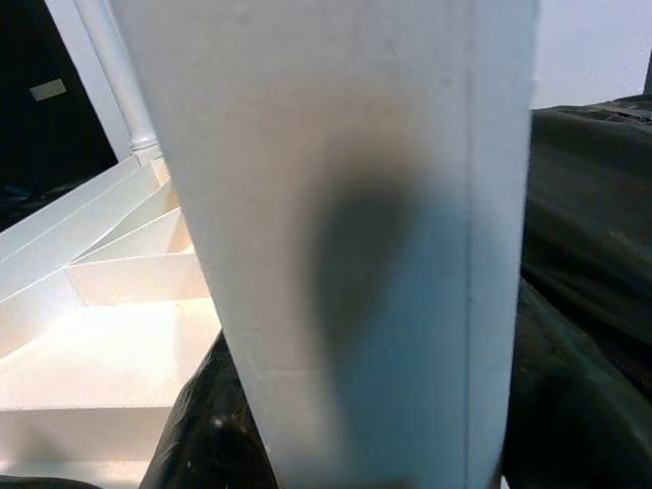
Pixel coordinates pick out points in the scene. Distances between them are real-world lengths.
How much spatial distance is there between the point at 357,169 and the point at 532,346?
3.6 centimetres

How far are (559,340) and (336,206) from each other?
0.038 meters

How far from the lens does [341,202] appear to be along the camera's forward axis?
0.052 meters

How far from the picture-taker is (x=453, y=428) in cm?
5.5

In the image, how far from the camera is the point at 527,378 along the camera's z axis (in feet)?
0.188

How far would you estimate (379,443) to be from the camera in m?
0.056

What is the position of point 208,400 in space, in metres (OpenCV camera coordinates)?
(-0.017, 0.023, 0.059)

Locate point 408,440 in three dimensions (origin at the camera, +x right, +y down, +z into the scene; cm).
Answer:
(1.1, 2.7, 5.5)

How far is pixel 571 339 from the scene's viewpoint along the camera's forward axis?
0.058m

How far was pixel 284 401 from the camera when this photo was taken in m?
0.056

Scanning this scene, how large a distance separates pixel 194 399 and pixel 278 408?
0.044 ft

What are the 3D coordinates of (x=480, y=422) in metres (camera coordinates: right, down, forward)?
(0.022, 0.025, 0.057)

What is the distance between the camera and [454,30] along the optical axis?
4.4 centimetres

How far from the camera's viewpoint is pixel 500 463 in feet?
0.197

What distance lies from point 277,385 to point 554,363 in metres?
0.038

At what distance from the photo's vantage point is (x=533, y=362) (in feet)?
0.188
